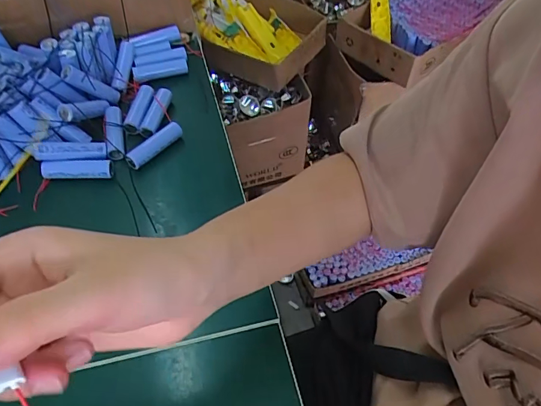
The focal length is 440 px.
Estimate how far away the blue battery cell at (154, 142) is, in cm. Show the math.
Edges: (129, 164), (180, 126)
Real span ~ 6.5 cm
Span in the image = sqrt((180 - 129)**2 + (164 - 126)**2) = 64 px
Depth = focal length * real span / span in the image = 440 * 6.5 / 64 = 44.7 cm
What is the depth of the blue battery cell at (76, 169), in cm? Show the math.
Edges: (40, 170), (111, 169)
Real span ~ 7.0 cm
Span in the image = sqrt((111 - 40)**2 + (170 - 169)**2) = 71 px
Depth = focal length * real span / span in the image = 440 * 7.0 / 71 = 43.4 cm
